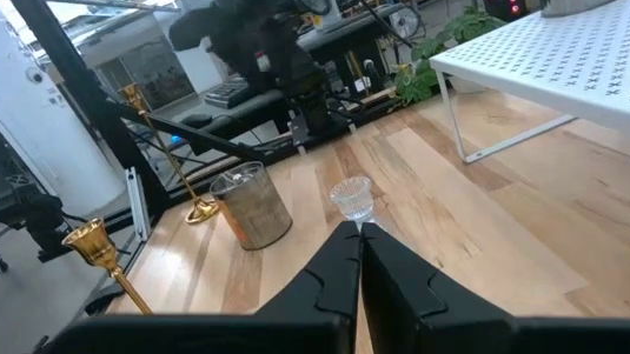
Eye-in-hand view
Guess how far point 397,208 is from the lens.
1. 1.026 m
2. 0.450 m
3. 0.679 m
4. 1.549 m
2
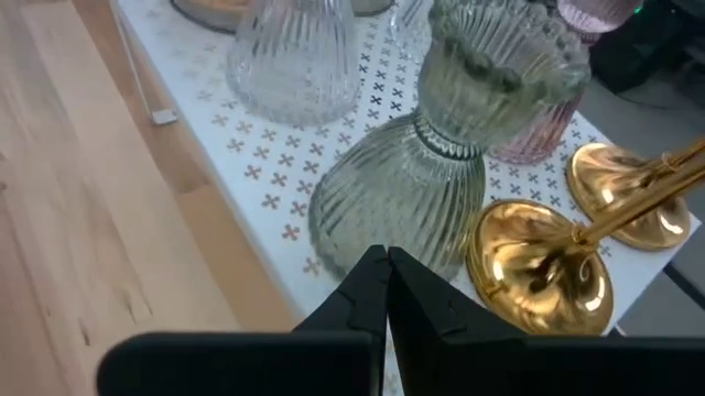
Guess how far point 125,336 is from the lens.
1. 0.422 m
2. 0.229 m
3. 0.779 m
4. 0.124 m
2
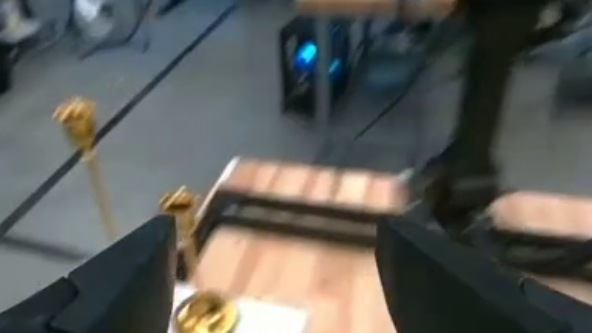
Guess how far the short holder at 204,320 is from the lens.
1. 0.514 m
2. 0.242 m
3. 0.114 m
1
